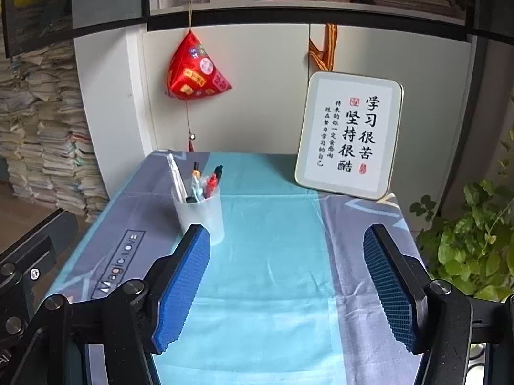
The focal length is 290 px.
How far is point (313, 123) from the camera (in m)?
0.592
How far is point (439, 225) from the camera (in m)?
0.725
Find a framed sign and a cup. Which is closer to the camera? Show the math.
Framed sign: at (348, 136), depth ≈ 57.2 cm
Cup: at (200, 212), depth ≈ 40.8 cm
Depths: 40.8 < 57.2
Answer: cup
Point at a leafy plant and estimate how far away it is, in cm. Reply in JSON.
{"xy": [496, 246], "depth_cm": 53.6}
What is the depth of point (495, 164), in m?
0.745
